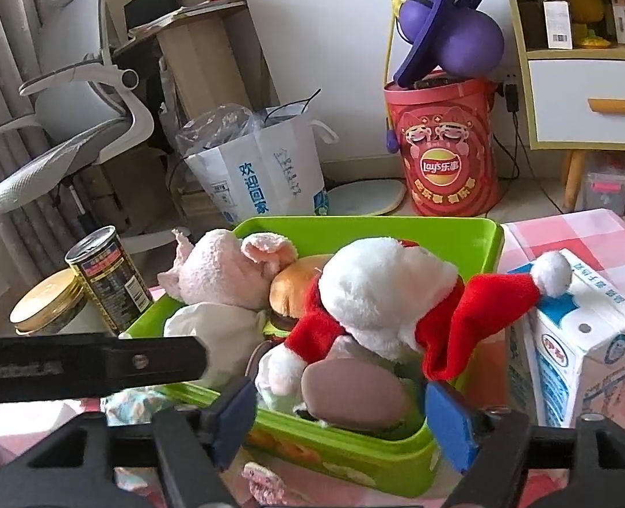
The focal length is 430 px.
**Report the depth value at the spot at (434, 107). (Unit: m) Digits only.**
0.913

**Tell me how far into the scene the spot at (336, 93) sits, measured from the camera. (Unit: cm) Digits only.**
127.1

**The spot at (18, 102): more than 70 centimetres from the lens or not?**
Yep.

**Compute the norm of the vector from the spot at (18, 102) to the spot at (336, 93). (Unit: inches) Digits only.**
47.4

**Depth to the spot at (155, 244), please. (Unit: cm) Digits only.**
134.3

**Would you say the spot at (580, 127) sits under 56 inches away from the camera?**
Yep.

